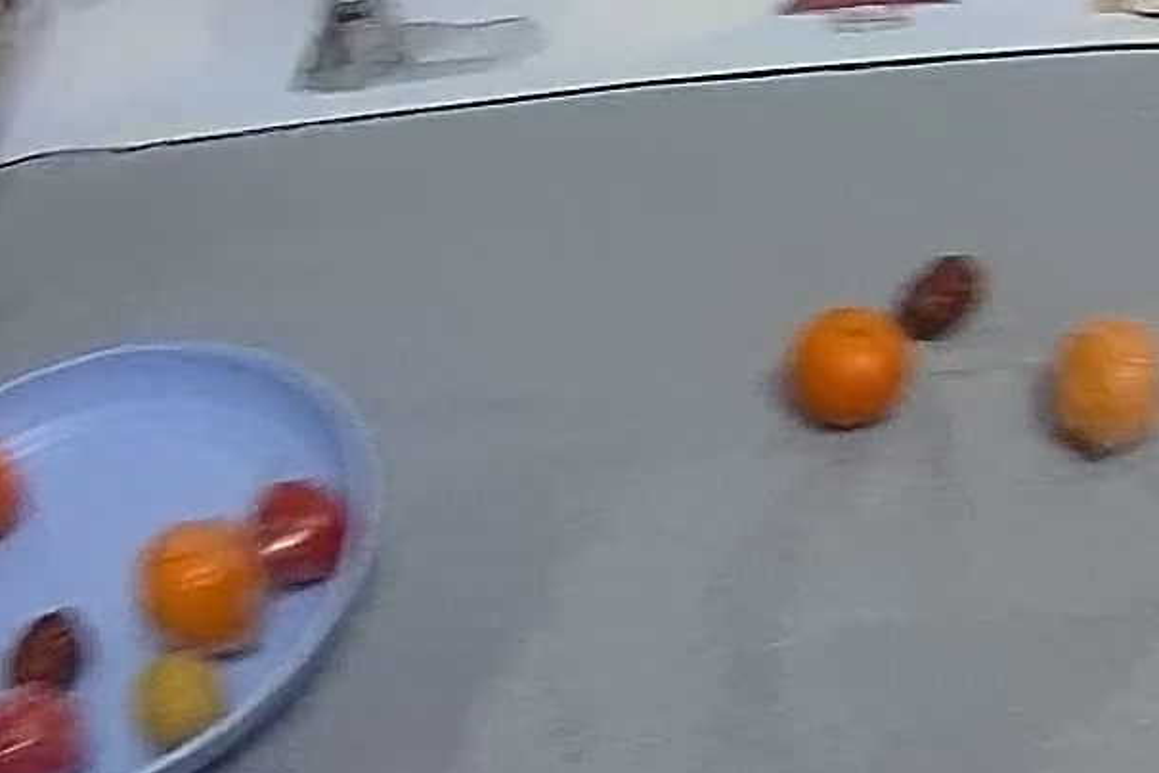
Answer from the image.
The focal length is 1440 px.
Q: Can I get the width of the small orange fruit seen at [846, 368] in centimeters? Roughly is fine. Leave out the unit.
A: 4
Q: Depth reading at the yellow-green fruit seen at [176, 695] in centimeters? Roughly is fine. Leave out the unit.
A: 36
